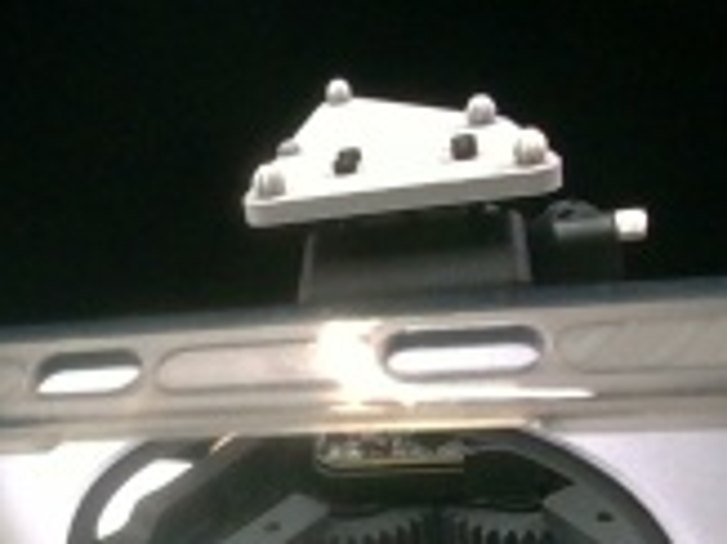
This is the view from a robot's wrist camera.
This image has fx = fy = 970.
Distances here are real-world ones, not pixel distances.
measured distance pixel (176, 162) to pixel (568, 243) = 110.4 centimetres
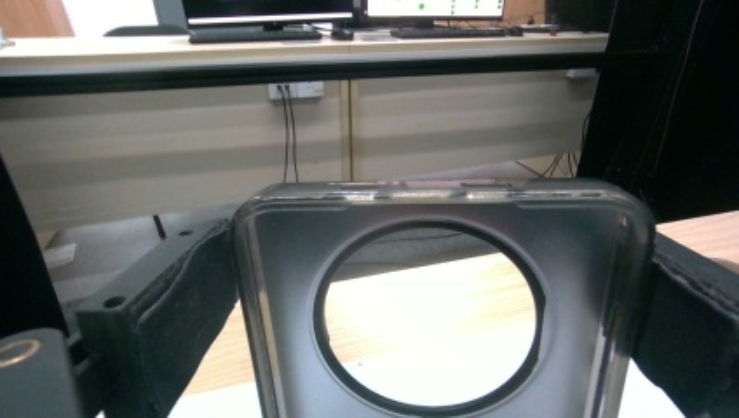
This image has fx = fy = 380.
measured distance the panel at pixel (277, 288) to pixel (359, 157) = 136.1 centimetres
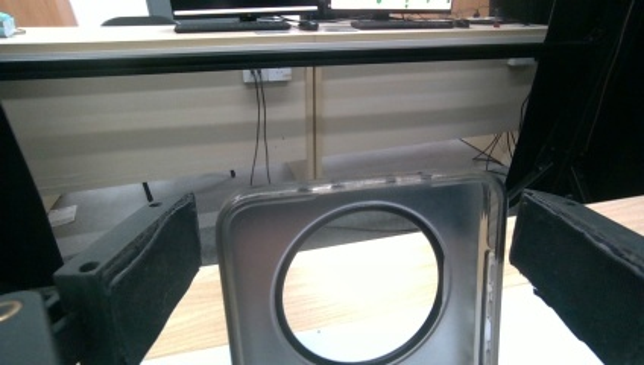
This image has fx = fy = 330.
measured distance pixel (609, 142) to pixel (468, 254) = 150.5 centimetres
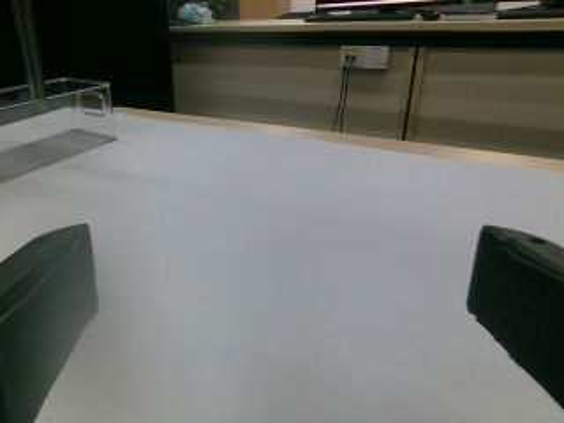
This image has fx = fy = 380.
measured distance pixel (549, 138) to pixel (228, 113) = 124.4 centimetres
